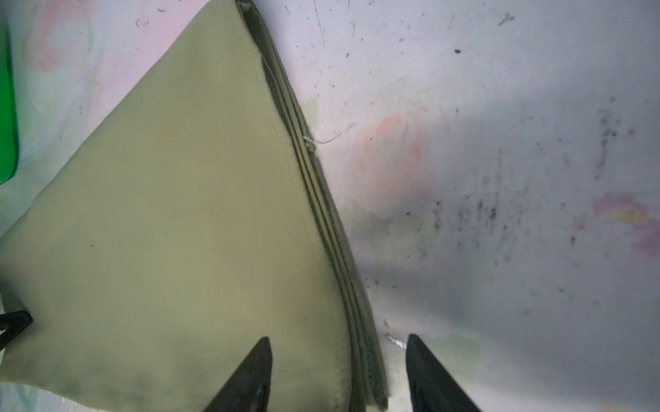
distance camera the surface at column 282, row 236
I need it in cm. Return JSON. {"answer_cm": 13.7}
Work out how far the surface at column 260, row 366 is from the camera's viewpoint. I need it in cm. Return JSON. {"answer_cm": 7.9}
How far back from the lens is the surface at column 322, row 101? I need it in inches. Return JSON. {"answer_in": 5.3}
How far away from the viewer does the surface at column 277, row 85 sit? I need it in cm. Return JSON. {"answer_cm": 13.8}
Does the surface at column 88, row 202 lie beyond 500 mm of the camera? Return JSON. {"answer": false}
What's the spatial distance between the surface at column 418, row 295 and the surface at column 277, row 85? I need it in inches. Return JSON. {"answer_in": 5.3}
